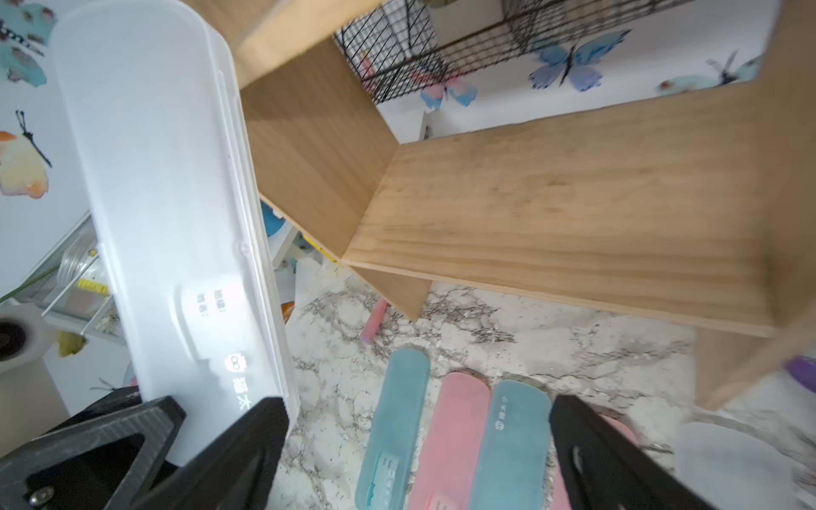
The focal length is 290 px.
To slide the white case at (143, 62) away from the centre of the photo, which side of it should I push, left or right? -> right
After spinning the image a full circle, would the marble lie right or left of centre? -> right
To drag the marble toward the centre of the photo, which way should it be pulled, right or left? -> left
